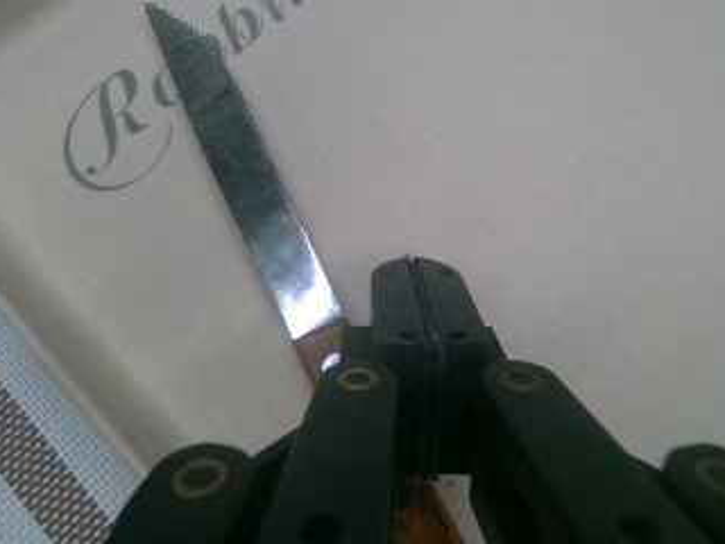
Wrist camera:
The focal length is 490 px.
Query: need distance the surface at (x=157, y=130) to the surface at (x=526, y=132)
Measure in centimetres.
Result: 9.9
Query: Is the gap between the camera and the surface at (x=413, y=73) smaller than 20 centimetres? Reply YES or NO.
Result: YES
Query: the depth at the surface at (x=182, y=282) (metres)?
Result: 0.118
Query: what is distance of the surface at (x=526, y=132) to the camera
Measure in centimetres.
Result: 13.1
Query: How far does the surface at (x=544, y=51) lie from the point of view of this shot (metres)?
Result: 0.140
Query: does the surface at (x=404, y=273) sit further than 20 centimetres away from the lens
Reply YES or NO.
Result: NO
